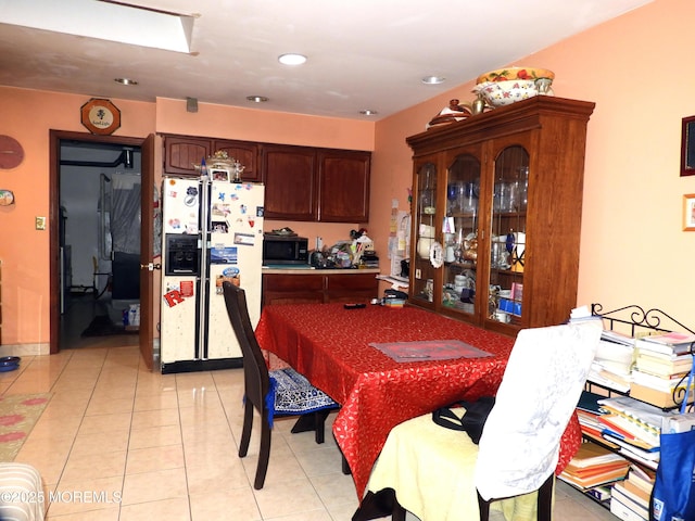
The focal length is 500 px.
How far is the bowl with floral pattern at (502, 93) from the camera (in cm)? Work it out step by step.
Opposite edges: (476, 94), (537, 89)
Actual size ≈ 33.6 cm
Size in the image = √((537 - 476)² + (94 - 89)²) = 61 px
Depth = focal length · actual size / size in the image = 500 · 33.6 / 61 = 275.4 cm
